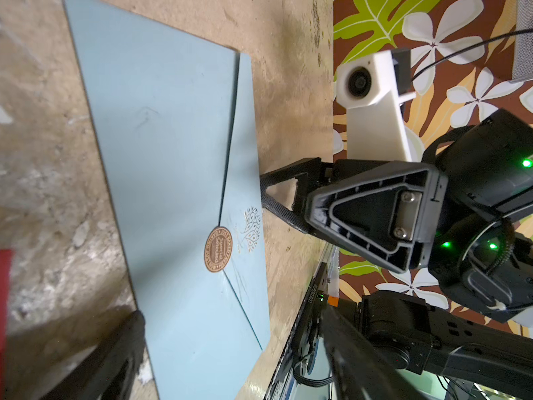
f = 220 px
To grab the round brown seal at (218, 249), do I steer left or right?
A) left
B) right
A
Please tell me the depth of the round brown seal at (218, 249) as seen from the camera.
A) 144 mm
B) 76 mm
A
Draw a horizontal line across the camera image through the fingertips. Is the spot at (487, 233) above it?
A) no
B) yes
B
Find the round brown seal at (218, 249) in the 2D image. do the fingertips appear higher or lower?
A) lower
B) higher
A
